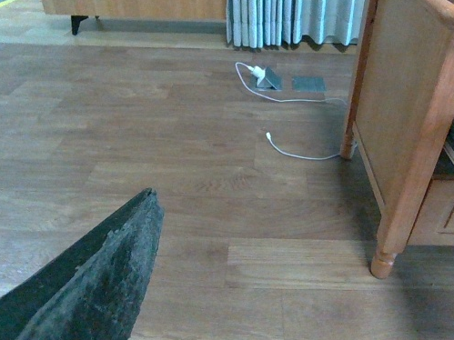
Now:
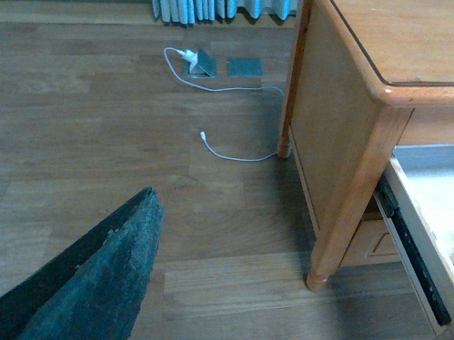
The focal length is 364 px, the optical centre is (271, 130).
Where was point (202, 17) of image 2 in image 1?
[269, 42]
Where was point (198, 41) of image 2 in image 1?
[265, 62]
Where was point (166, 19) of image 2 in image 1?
[238, 44]
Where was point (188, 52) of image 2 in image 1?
[257, 68]
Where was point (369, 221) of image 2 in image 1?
[441, 181]
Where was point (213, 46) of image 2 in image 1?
[279, 67]
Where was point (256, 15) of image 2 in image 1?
[319, 41]
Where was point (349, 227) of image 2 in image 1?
[419, 185]
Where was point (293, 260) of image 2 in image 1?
[356, 248]
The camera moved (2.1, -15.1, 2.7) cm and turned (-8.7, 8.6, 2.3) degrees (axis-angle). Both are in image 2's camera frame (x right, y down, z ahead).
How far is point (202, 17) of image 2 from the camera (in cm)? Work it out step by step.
Match in image 1: (269, 42)
Lens distortion: small
Corrected for the turn = (269, 42) rotated by (8.7, -8.6, -2.3) degrees = (207, -20)
Disparity in y = -20 - 17 = -37 px
Pixels from centre = -20 - 130 = -150 px
Depth = (focal length · move down - pixels from centre · move ahead) / disparity = (364 · (-15.1) - (-150) · 2.7) / (-37) = (-5496.4 - (-405)) / (-37) = -5091.4 / (-37) = 137.6 cm
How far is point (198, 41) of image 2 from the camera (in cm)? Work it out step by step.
Match in image 1: (265, 62)
Lens distortion: small
Corrected for the turn = (265, 62) rotated by (8.7, -8.6, -2.3) degrees = (204, 3)
Disparity in y = 3 - 41 = -38 px
Pixels from centre = 3 - 130 = -127 px
Depth = (focal length · move down - pixels from centre · move ahead) / disparity = (364 · (-15.1) - (-127) · 2.7) / (-38) = (-5496.4 - (-342.9)) / (-38) = -5153.5 / (-38) = 135.6 cm
